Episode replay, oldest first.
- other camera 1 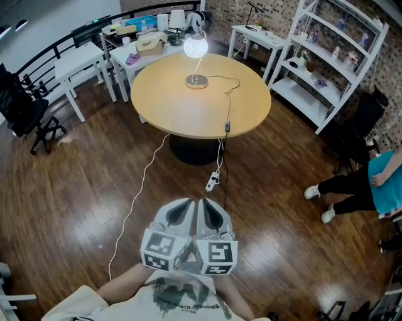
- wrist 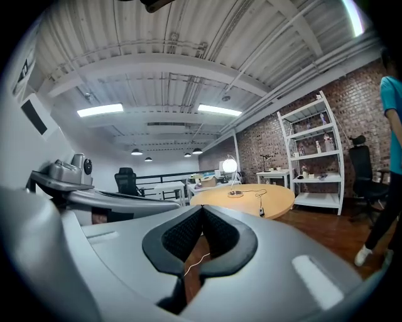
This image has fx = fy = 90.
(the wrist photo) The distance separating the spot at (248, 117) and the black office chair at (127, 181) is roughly 13.5 ft.
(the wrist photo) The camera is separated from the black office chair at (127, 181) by 5.9 ft.
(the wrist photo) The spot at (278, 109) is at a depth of 6.6 ft.
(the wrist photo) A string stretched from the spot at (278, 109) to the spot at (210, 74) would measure 6.7 ft.
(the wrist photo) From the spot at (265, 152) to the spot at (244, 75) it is 7.1 ft.
